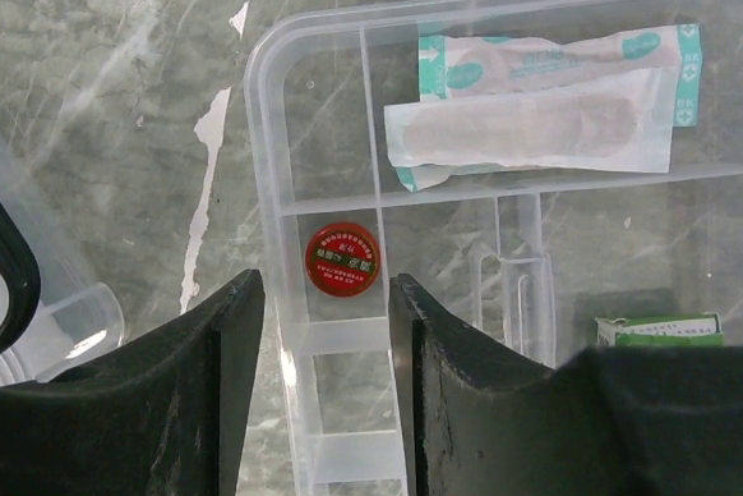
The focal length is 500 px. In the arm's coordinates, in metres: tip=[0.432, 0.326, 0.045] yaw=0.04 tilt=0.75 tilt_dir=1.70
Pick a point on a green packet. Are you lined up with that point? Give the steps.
Green packet: at (697, 329)
Where the gripper would land if it went straight down: (342, 259)
Offset right in the image ≈ 0.115 m
Offset up in the image ≈ -0.020 m
Image right, in the arm's axes = (cos(yaw), sin(yaw)) = (cos(0.04), sin(0.04)) = (0.999, 0.040)
Image up, in the arm's axes = (-sin(yaw), cos(yaw)) = (-0.040, 0.999)
Move = offset right * image right + offset up * image up = 0.115 * (0.999, 0.040) + (-0.020) * (-0.040, 0.999) = (0.116, -0.015) m
Goal = tip + move = (0.432, 0.326) + (0.116, -0.015) = (0.548, 0.311) m
Length of the move = sqrt(0.116^2 + (-0.015)^2) = 0.117 m
Lined up (within 0.02 m)? 0.117 >= 0.02, so no
